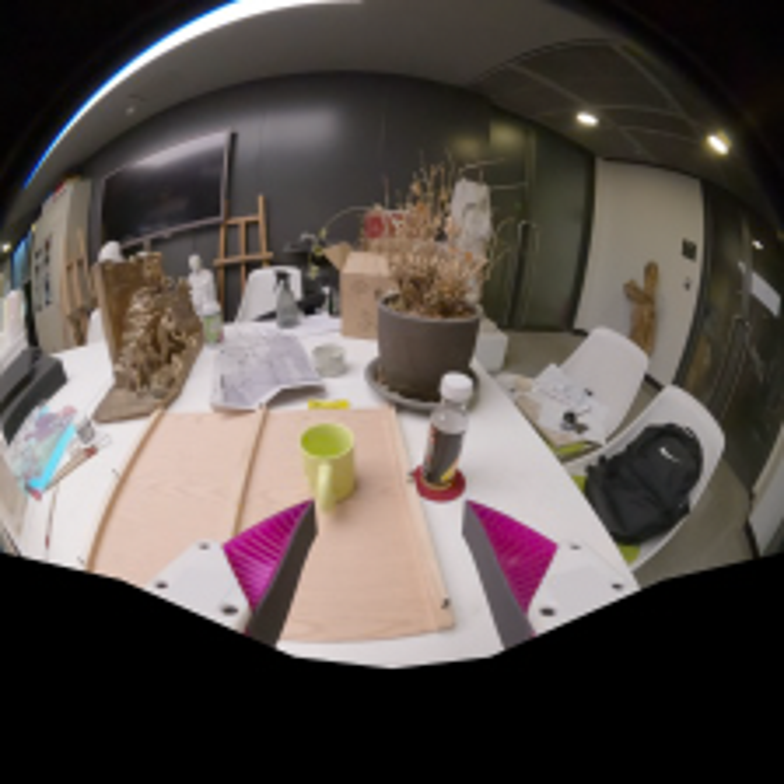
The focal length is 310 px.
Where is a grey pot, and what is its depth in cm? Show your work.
Pixel: (414, 351)
Edges: (380, 343), (469, 358)
Span in the image = √((469 − 380)² + (358 − 343)²) = 90 px
True span ≈ 19.0 cm
Depth = focal length × true span ÷ span in the image = 310 × 19.0 ÷ 90 = 65.4 cm
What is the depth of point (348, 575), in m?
0.333
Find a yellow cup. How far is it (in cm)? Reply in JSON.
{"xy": [323, 446], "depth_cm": 45.7}
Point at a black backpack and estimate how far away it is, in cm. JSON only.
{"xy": [638, 495], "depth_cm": 63.5}
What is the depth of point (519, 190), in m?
2.487
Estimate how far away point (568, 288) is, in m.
3.306
